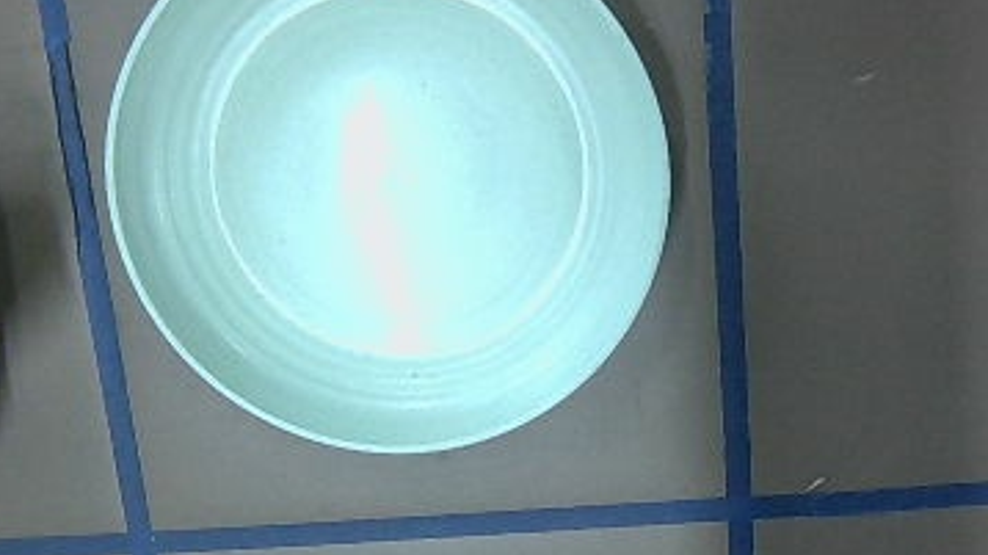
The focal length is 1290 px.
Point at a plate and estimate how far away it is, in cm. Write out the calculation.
Position in the image: (390, 142)
Edge pixels: (109, 173), (669, 173)
Size in pixels = 669 − 109 = 560 px
Actual size ≈ 19.6 cm
Distance from the camera = focal length × actual size / size in pixels = 1290 × 19.6 / 560 = 45.2 cm
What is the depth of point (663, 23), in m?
0.457
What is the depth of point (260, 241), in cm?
47.2
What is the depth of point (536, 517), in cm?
50.7
